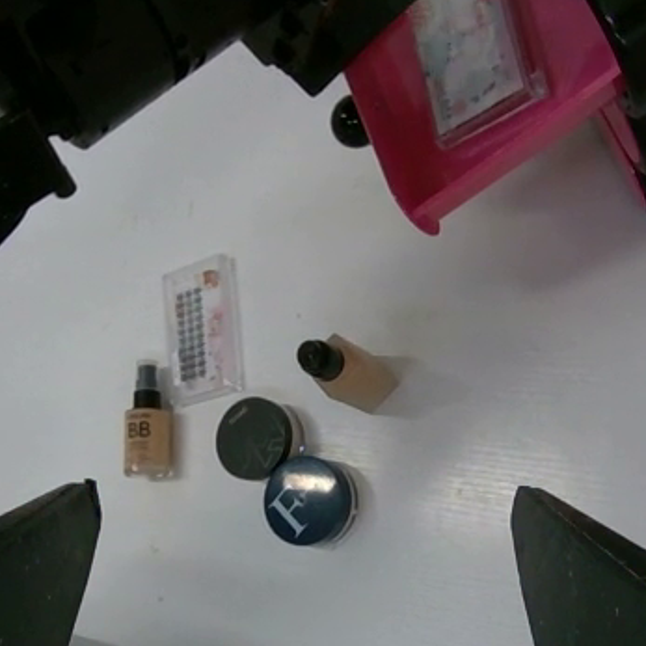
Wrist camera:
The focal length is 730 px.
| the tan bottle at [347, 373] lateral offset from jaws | Right by 15 mm. |
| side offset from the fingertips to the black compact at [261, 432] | Left by 45 mm. |
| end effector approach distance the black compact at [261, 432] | 251 mm. |
